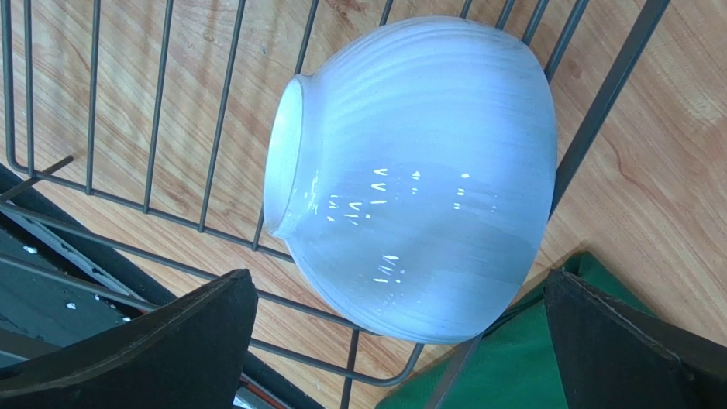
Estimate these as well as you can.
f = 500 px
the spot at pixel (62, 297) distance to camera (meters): 0.34
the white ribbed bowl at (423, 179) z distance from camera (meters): 0.13
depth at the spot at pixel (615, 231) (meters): 0.26
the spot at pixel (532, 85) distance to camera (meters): 0.14
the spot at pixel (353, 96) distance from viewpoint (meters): 0.14
